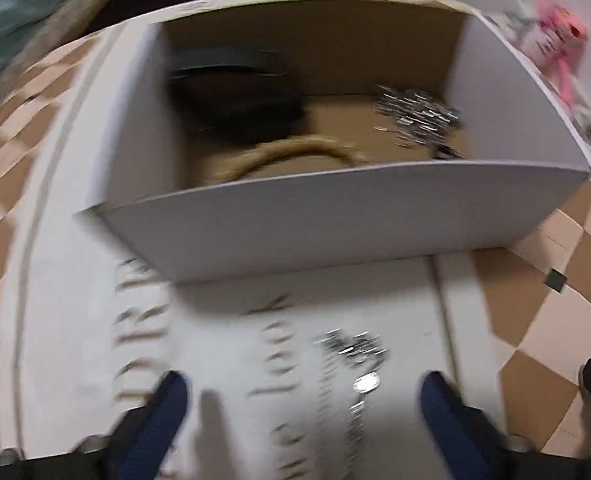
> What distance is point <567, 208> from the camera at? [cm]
That's 16.5 centimetres.
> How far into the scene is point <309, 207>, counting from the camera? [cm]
Close to 10.2 centimetres.
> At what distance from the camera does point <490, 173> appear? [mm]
Maybe 93 millimetres.
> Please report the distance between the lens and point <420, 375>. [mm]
Its depth is about 128 millimetres.
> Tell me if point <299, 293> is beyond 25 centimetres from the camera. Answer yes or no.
no
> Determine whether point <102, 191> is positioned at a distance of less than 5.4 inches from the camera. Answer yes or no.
yes
